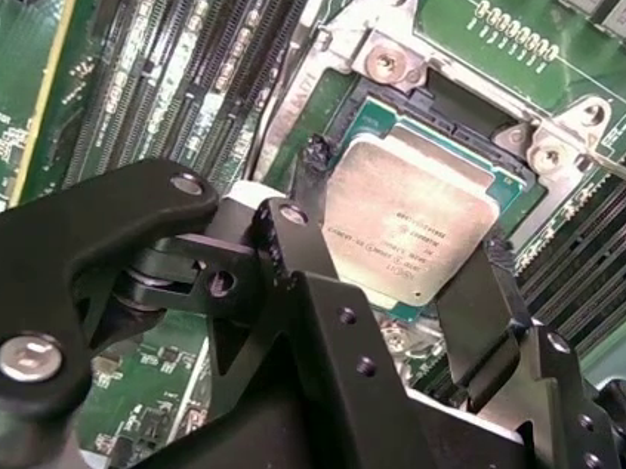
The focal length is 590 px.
Q: Looking at this photo, is pixel x=540, y=213 farther from the camera than pixel x=302, y=228? Answer yes or no.
A: yes
Q: What's the depth of the cpu located at x=410, y=213 in this frame, in centimetres? Digits only.
A: 14.2
Q: distance camera pixel x=347, y=437
(in centimetres) Digits only.
A: 6.6
